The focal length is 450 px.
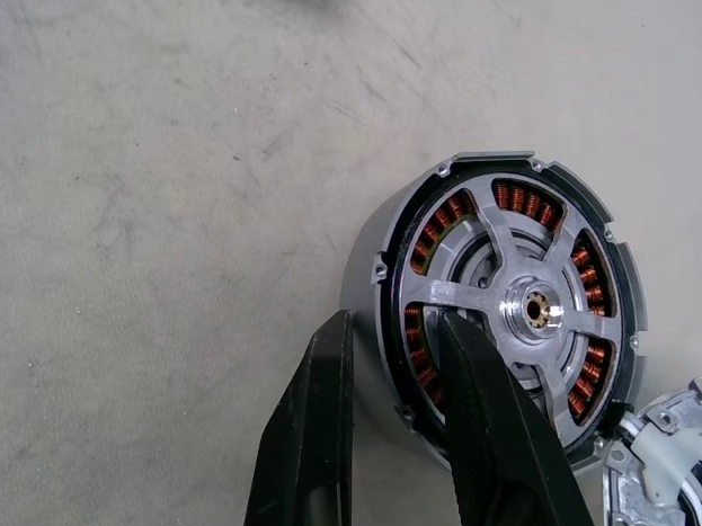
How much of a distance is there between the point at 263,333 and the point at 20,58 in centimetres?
8.8

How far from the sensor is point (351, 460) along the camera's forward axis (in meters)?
0.07

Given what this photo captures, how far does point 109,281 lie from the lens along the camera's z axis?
10.0 centimetres

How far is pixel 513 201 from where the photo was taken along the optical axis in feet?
0.37

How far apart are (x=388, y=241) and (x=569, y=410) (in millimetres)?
64

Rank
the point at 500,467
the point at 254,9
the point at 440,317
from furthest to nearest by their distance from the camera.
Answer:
the point at 254,9 → the point at 440,317 → the point at 500,467

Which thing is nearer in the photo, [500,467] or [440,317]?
[500,467]

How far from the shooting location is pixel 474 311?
10.3 cm

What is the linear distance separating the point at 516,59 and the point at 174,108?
0.14 metres

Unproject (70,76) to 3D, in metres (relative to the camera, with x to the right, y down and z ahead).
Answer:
(-0.069, -0.046, 0.106)

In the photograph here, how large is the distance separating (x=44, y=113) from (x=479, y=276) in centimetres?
11.1

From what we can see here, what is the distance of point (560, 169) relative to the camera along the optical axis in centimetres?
12.0

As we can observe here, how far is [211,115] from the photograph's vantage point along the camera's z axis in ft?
0.39

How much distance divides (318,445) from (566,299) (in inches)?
3.03

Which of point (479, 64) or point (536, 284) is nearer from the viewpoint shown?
point (536, 284)

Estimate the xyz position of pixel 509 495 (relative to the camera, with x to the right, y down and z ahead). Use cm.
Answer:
(2.2, 3.2, 6.1)

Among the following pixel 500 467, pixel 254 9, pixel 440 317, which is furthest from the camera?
pixel 254 9

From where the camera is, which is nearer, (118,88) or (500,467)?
(500,467)

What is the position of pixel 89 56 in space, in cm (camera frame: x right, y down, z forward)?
(-6.6, -5.2, 10.9)

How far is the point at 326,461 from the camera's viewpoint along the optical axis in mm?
62

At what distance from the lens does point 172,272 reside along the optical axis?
106mm

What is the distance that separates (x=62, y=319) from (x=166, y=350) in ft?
0.07

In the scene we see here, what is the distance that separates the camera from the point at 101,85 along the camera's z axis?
10.9cm
